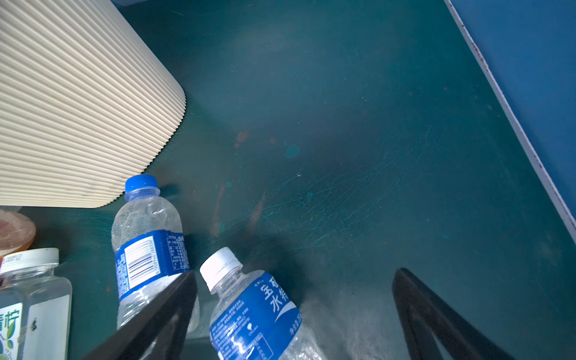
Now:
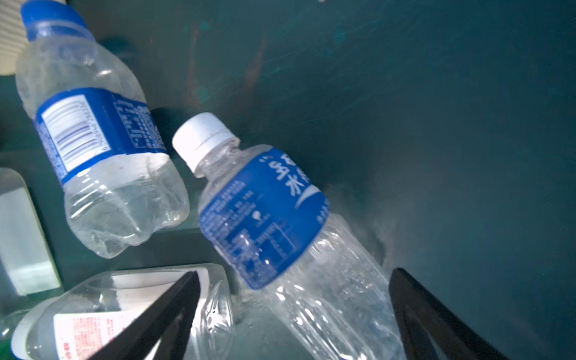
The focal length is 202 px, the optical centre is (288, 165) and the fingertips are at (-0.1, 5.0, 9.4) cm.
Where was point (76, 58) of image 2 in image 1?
[153, 212]
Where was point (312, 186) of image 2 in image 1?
[290, 303]
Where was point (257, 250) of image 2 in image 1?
[247, 355]
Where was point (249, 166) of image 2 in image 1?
[248, 289]
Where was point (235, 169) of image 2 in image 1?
[239, 291]
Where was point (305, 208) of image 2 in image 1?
[282, 322]
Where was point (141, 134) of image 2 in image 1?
[178, 258]
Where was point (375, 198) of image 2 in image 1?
[340, 312]
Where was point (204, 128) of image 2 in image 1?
[222, 260]
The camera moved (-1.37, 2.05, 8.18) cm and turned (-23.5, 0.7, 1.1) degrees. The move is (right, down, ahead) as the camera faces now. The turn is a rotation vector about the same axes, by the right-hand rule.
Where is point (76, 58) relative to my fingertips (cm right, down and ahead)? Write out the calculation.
Same point in image 1: (153, 212)
Lens distortion: small
Without the rotation = (153, 212) rotated by (23.5, -0.7, -1.1) degrees = (151, 131)
Shift in x = 151 - 76 = 75 px
Pixels from centre = 151 - 288 = -137 px
Depth = (focal length * move right - pixels from centre * move ahead) / shift = (202 * (-1.37) - (-137) * 8.18) / 75 = (-276.74 - (-1120.66)) / 75 = 843.92 / 75 = 11.3 cm
Right of the camera ≈ -11.9 cm
Down from the camera ≈ -5.5 cm
From the fingertips = (right, down, depth) - fingertips = (-11.9, -5.5, 11.3) - (-0.1, 5.0, 9.4) = (-11.8, -10.5, 1.9) cm
Between the fingers? no
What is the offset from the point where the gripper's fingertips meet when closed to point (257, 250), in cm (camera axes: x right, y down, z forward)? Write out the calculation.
Same point in image 1: (247, 355)
Lens distortion: small, but non-square pixels can throw off triangulation
Estimated depth ≈ 9.0 cm
Right of the camera ≈ -1.4 cm
Down from the camera ≈ 3.5 cm
From the fingertips = (right, down, depth) - fingertips = (-1.4, 3.5, 9.0) - (-0.1, 5.0, 9.4) = (-1.3, -1.5, -0.4) cm
Between the fingers? maybe
